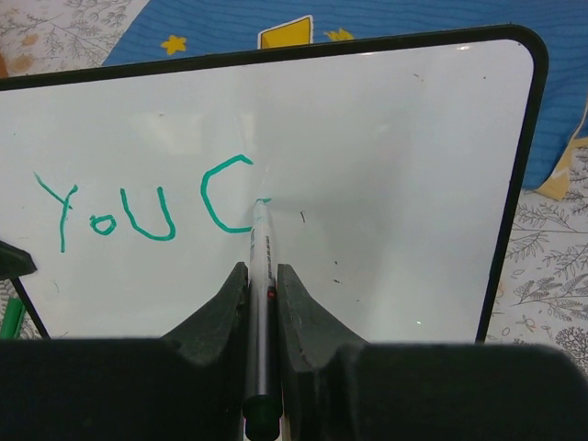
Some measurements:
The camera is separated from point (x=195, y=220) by 21.6 centimeters.
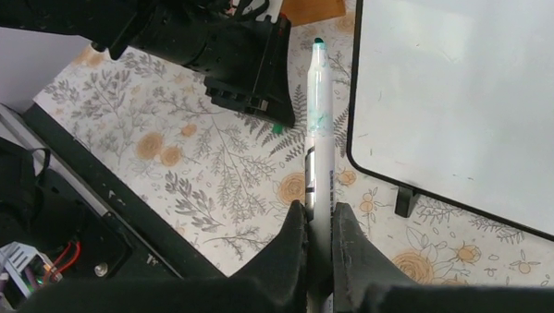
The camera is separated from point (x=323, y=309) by 11.0 centimeters.
